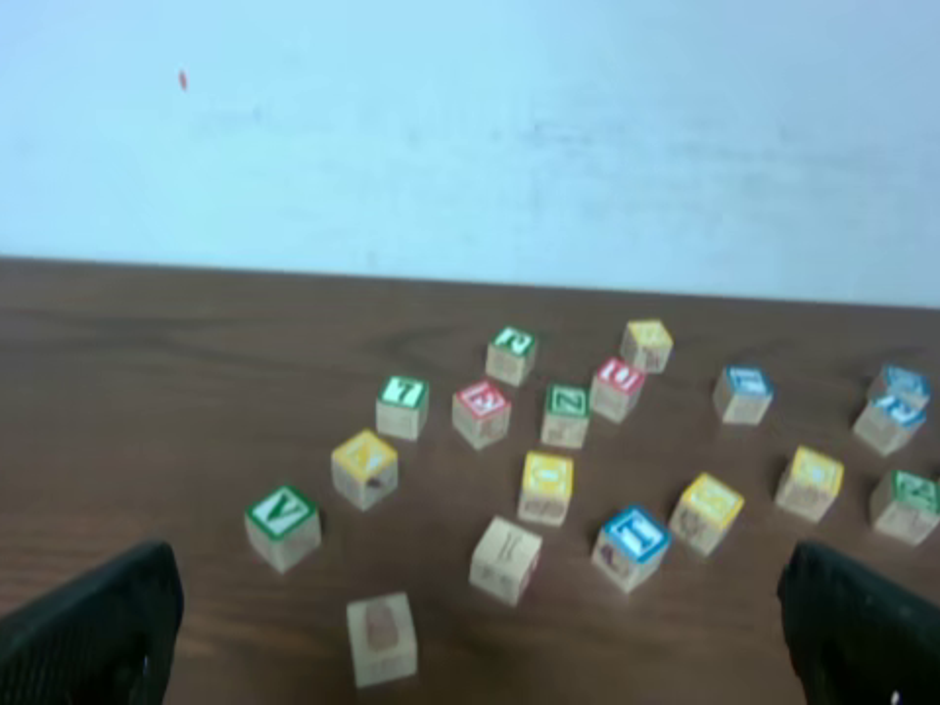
(1) Is the cube at pixel (282, 519) more than 1.8 centimeters in width? (yes/no)
Solution: yes
(2) Ignore everything else; how wide is the block at pixel (508, 549)? Measure in centimetres. Just the number.
Solution: 3.3
(3) Looking at this photo, what's the depth of the cube at pixel (282, 519)? Measure in centimetres. Just the number.
Solution: 35.4
(4) distance camera the block at pixel (508, 549)
Measure in centimetres. Just the number.
Solution: 35.1
(5) distance the cube at pixel (282, 519) and the block at pixel (508, 549)
Measure in centimetres. Just the number.
Solution: 12.6
